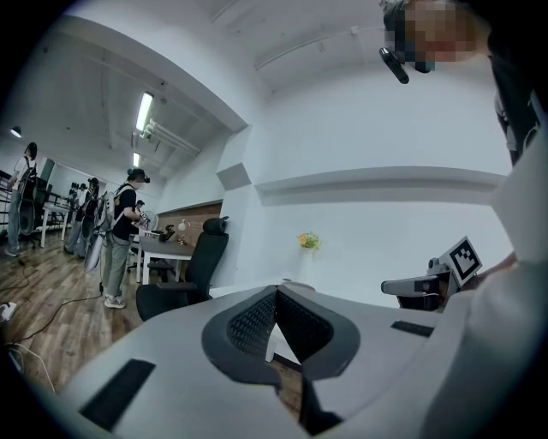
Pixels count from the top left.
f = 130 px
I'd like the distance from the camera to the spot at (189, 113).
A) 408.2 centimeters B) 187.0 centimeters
B
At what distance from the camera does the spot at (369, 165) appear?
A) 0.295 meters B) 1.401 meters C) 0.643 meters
C
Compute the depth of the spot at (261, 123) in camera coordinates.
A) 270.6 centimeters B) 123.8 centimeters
B
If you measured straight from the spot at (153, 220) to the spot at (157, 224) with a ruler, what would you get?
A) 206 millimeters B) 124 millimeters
A
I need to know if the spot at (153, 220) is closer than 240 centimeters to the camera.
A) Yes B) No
B
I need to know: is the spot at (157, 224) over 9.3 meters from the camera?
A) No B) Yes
A
